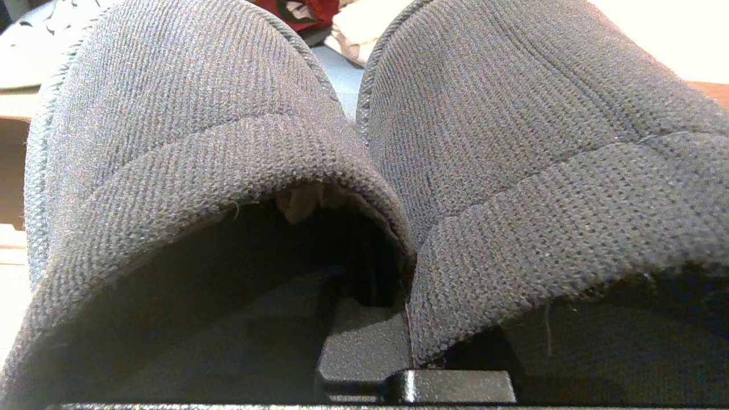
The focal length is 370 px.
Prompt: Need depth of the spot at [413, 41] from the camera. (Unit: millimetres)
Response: 120 millimetres

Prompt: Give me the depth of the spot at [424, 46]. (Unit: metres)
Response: 0.115 metres

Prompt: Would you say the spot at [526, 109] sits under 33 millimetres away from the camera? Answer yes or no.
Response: no

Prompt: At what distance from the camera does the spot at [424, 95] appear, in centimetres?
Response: 10.8 centimetres

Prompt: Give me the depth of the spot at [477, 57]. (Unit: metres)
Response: 0.100 metres

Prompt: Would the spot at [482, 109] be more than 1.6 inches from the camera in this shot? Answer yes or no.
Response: yes

